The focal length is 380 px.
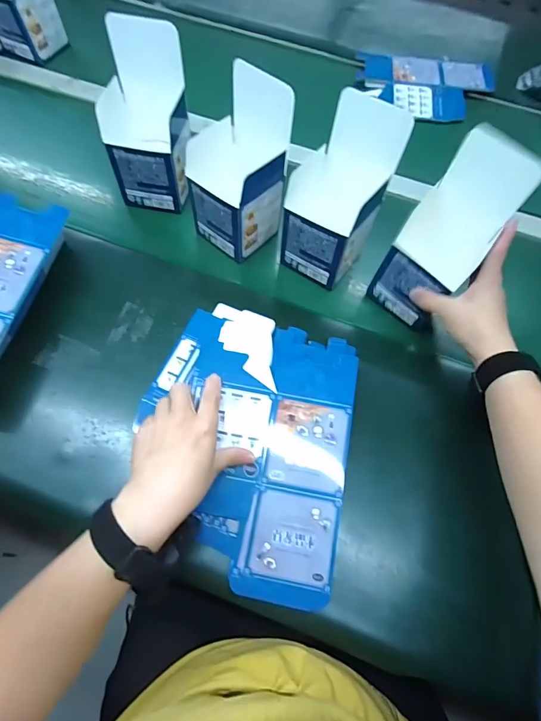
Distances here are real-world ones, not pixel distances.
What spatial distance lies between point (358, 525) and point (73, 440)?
303 millimetres

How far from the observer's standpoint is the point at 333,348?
0.426 m

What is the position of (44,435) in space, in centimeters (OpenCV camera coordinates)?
(-23.7, 7.9, 40.3)

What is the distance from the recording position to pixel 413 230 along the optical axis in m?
0.396

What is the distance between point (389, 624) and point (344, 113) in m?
0.496

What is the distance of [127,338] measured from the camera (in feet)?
1.463

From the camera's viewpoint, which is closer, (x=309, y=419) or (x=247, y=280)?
(x=309, y=419)

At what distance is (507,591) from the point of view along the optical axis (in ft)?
1.112

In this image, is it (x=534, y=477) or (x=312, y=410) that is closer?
(x=534, y=477)

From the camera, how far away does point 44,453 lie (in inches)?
15.49

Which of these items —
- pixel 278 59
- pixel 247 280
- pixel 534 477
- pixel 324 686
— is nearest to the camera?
pixel 534 477

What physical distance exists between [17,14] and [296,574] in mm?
855

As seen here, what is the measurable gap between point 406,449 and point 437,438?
3.6 cm

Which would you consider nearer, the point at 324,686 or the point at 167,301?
the point at 324,686

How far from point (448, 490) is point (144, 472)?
297 mm

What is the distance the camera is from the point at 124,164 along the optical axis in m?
0.475

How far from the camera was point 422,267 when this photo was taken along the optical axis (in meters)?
0.397

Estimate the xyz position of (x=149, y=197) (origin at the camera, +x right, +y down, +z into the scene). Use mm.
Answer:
(-163, -219, 514)

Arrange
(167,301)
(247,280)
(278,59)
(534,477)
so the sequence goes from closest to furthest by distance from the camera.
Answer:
1. (534,477)
2. (167,301)
3. (247,280)
4. (278,59)

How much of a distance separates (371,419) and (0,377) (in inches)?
16.25

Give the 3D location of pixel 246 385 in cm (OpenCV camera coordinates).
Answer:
(-2.5, 2.6, 40.7)

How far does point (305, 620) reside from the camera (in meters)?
0.352

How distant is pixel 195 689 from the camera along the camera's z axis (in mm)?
347
